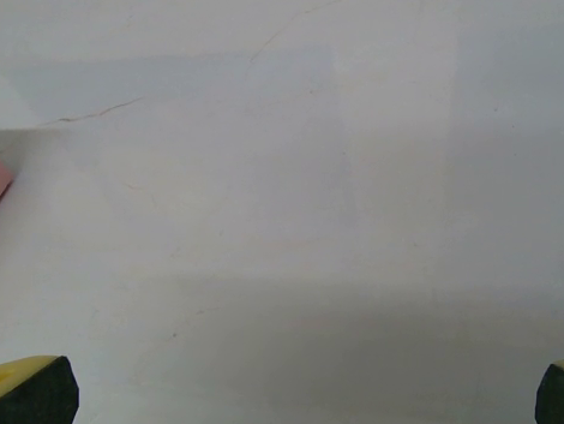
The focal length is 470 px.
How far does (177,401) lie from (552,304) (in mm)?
131

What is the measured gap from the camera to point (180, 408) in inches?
6.30

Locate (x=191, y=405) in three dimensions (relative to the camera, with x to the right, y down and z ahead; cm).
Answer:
(-3.1, 6.5, 16.0)

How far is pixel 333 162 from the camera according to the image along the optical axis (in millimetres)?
212

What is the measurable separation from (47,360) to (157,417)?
8.3 cm

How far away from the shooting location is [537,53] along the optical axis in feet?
0.744

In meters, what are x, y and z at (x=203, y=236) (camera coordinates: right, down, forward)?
(-0.033, 0.010, 0.203)

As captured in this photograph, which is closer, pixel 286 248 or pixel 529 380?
pixel 529 380

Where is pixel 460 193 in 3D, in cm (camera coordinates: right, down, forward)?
(7.2, -0.7, 18.8)

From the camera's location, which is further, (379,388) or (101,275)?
(101,275)

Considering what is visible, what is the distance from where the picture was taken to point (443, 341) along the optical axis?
0.505ft

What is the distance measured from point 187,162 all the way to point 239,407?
12.1cm

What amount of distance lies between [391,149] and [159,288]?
0.116 m

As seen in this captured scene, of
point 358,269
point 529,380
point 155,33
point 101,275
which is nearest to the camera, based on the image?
point 529,380

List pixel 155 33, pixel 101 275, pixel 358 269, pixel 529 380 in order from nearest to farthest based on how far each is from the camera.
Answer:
pixel 529 380, pixel 358 269, pixel 101 275, pixel 155 33

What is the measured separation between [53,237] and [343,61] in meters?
0.171

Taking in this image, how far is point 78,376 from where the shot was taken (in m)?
0.176

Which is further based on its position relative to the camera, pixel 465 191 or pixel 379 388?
pixel 465 191

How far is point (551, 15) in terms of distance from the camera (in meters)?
0.242

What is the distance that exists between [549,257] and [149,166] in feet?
0.594

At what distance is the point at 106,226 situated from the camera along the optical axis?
0.218 meters

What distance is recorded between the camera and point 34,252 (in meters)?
0.218

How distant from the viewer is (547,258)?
163 mm
